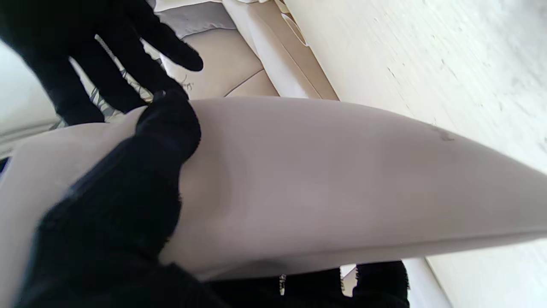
The estimated depth of the point at column 512, row 45 from the camera is 154 millimeters.
Comparing the point at column 116, row 43 and the point at column 301, row 218, the smaller distance from the camera belongs to the point at column 301, row 218.
The photo places the point at column 456, row 84 at a depth of 209 millimeters.
As far as I can tell, the point at column 268, row 276 is 82 millimeters from the camera.
The estimated depth of the point at column 446, row 70 from the camera is 213 millimeters.
The point at column 416, row 236 appears at a camera distance of 87 millimeters.
A string stretched from the point at column 116, row 43 to the point at column 268, row 276 would measure 173 millimeters.
